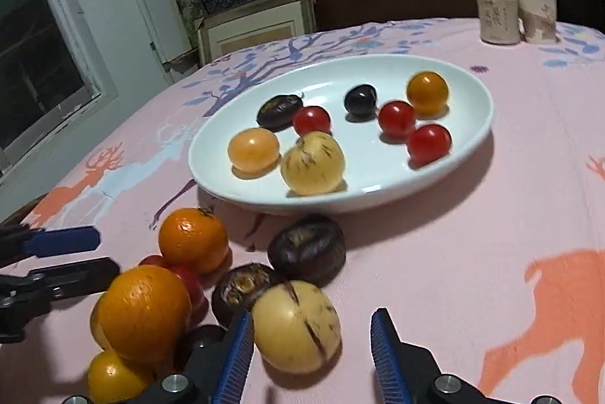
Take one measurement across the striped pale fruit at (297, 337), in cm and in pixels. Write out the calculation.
True size ≈ 4.1 cm
Edge pixels: (291, 282), (302, 376)
Size in pixels = sqrt((302 - 291)^2 + (376 - 282)^2) = 95 px
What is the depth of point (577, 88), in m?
0.273
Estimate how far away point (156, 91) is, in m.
1.463
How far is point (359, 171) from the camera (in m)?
0.246
